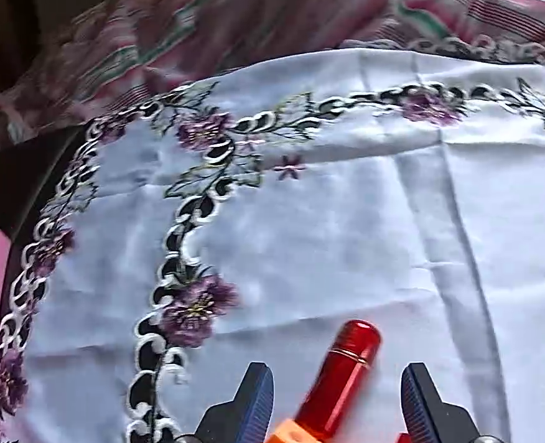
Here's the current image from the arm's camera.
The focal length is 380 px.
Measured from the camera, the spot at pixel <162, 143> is 15.8 inches away.
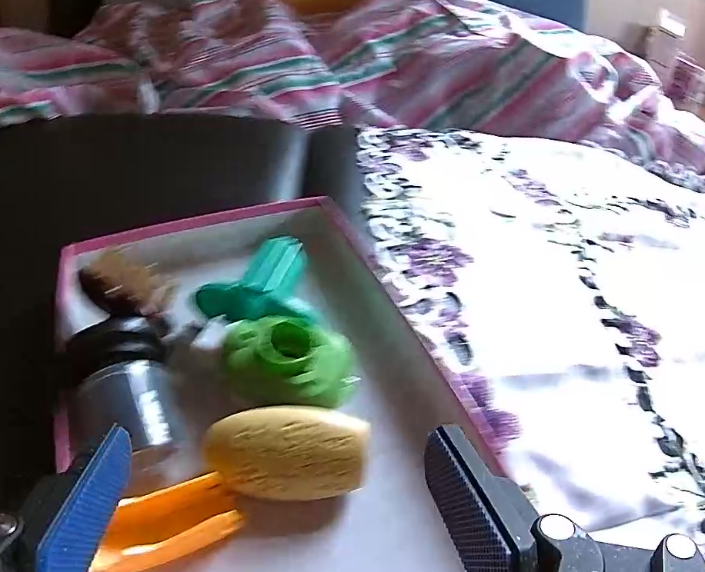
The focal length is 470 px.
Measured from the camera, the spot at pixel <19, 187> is 14.9 inches away.
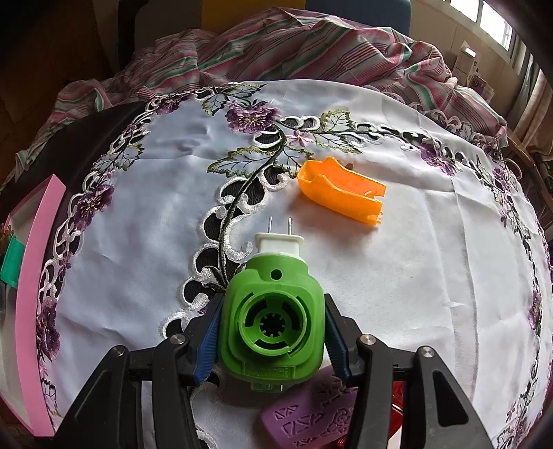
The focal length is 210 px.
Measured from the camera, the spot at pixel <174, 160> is 7.1 inches away.
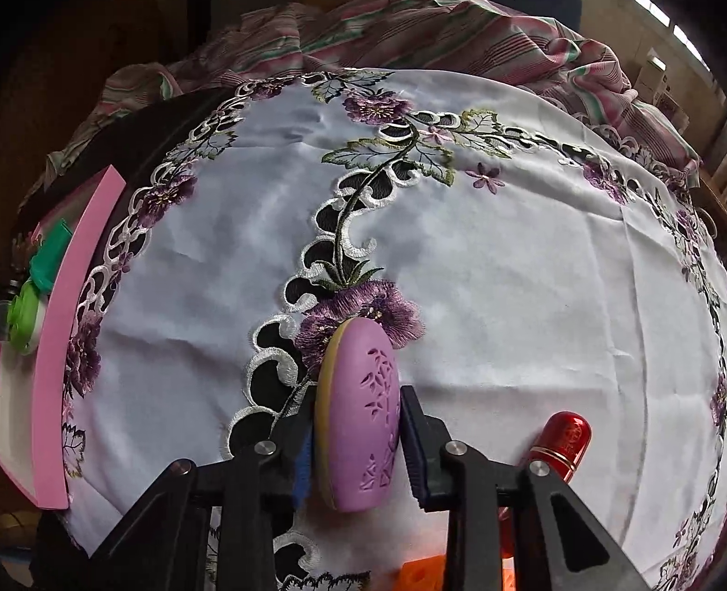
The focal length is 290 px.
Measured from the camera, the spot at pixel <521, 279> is 5.7 inches away.
